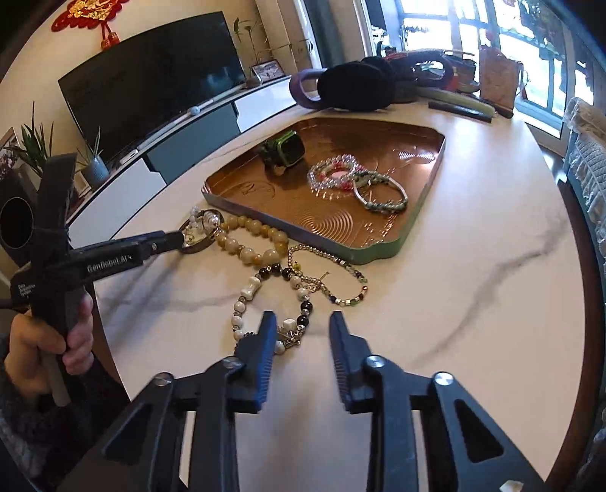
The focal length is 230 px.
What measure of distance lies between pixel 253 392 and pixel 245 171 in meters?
0.298

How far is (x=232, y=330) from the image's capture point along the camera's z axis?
154mm

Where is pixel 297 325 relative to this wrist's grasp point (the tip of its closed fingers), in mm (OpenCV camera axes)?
(-4, 7, 14)

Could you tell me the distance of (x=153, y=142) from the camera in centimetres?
90.6

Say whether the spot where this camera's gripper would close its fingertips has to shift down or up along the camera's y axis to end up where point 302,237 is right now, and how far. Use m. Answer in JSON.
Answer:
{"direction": "up", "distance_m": 0.052}

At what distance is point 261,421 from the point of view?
0.361 ft

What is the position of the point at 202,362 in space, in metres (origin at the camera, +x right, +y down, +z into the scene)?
(-0.070, 0.074, 0.141)

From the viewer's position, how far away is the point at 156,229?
0.905ft

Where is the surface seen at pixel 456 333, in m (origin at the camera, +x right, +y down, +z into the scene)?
(0.096, 0.047, 0.116)

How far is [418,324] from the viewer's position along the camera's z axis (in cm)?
12.7

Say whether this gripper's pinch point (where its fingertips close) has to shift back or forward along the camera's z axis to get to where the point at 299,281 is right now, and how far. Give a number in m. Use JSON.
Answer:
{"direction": "forward", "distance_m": 0.036}

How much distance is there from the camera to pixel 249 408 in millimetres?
64

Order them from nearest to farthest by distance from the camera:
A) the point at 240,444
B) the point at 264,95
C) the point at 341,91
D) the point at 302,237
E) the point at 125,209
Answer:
the point at 240,444 → the point at 302,237 → the point at 341,91 → the point at 125,209 → the point at 264,95

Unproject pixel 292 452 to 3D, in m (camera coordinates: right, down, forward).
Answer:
(-0.005, 0.108, 0.095)

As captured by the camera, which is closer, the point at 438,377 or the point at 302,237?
the point at 438,377

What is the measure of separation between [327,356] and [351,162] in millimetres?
207

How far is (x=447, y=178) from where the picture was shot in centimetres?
20.9

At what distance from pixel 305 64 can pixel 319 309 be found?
6.292 feet

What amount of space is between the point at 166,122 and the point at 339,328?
4.663 feet

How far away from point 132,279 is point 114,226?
3.203ft

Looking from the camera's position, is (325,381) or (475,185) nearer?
(325,381)

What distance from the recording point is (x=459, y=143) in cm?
25.6

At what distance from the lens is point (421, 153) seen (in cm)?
24.7

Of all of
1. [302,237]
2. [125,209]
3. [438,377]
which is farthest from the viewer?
[125,209]

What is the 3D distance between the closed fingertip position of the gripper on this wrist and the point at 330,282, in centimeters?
4.3

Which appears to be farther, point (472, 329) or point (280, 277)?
point (280, 277)

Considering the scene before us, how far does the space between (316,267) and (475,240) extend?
136mm
